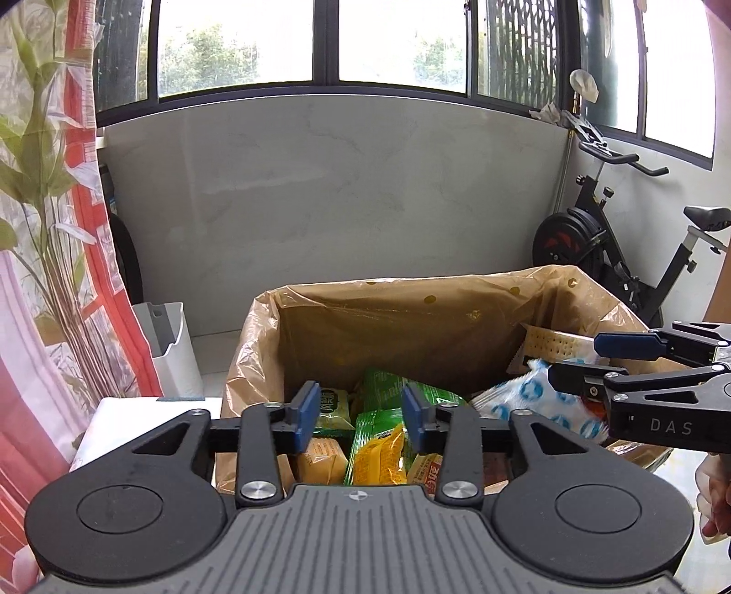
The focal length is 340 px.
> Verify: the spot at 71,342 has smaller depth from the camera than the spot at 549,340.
Nope.
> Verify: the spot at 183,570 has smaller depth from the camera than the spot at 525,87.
Yep.
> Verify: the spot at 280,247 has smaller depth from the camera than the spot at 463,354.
Nope.
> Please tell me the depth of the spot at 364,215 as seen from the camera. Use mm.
It's 1417 mm away.
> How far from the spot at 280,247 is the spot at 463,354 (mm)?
~1175 mm
